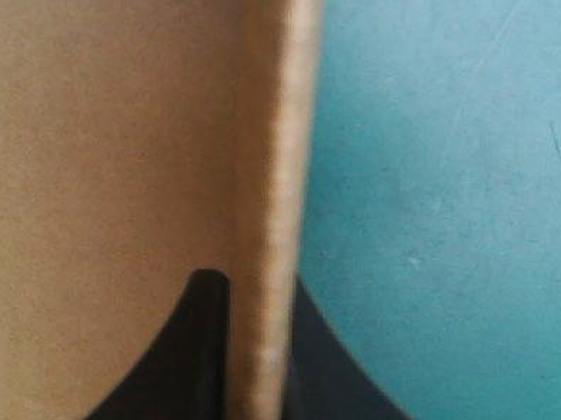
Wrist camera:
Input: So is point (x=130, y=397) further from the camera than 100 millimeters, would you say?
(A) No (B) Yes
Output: (A)
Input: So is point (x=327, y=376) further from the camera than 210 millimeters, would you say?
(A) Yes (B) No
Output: (B)
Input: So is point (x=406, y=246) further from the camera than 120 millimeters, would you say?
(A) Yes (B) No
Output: (A)
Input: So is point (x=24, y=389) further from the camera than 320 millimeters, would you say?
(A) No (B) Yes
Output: (A)
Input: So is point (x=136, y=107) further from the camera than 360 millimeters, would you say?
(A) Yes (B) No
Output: (B)
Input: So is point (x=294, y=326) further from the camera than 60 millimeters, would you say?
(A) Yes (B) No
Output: (A)
